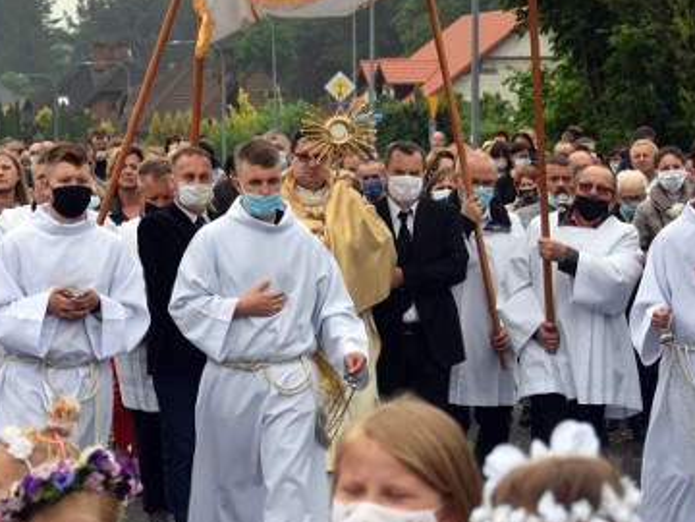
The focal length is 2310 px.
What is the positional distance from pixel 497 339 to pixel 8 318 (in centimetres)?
323

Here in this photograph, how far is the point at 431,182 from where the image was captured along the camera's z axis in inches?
606

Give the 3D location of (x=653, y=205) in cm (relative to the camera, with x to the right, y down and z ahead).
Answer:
(202, -36, 1523)

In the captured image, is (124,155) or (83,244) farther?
(124,155)

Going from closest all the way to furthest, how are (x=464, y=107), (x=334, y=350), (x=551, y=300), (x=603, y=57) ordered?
1. (x=334, y=350)
2. (x=551, y=300)
3. (x=603, y=57)
4. (x=464, y=107)

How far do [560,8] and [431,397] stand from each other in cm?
2411

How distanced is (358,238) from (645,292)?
1873 mm

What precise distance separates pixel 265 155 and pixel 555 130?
27227mm

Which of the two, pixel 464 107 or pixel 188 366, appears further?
pixel 464 107

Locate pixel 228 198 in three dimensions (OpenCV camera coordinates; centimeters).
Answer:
(-75, -40, 1467)

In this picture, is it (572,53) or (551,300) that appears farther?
(572,53)

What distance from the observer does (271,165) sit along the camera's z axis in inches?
409

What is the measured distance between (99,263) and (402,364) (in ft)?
7.68

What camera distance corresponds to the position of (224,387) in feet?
34.0

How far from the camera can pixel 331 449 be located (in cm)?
1070

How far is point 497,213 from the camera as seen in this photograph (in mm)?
13400

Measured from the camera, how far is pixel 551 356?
41.1ft

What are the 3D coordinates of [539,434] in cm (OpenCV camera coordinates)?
(108, 98, 1303)

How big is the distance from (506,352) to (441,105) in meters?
38.9

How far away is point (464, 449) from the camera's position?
162 inches

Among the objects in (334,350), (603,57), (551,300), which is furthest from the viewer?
(603,57)

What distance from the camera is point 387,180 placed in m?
12.8

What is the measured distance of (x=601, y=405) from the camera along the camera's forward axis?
12.5 meters
